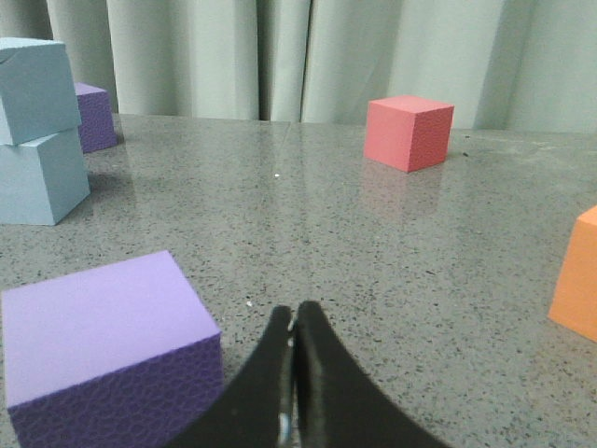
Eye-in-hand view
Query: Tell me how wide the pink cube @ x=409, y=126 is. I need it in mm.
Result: Best guess: 82 millimeters.
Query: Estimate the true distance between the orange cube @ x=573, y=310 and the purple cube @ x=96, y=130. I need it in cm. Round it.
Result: It's about 45 centimeters.
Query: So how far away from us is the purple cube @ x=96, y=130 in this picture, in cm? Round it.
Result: I'd say 49 centimeters.
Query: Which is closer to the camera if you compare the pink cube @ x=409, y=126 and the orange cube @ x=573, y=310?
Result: The orange cube is the nearer one.
